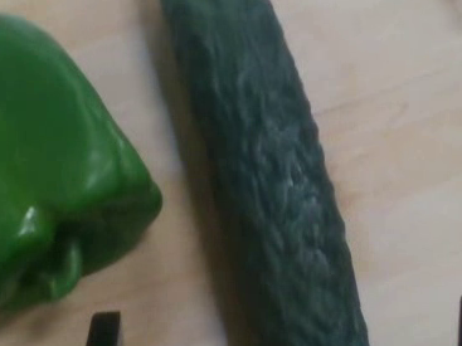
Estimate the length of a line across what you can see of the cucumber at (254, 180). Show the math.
Physical size: about 3.6 cm
Edges: (214, 192), (324, 162)
Size in pixels = sqrt((324 - 214)^2 + (192 - 162)^2) = 114 px
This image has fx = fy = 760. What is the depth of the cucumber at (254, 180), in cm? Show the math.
Depth = focal length * physical size / size in pixels = 760 * 3.6 / 114 = 24.0 cm
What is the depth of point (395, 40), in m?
0.288
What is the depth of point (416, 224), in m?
0.268
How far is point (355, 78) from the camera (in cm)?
28.4
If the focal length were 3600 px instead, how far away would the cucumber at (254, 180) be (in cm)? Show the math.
Depth = focal length * physical size / size in pixels = 3600 * 3.6 / 114 = 113.7 cm
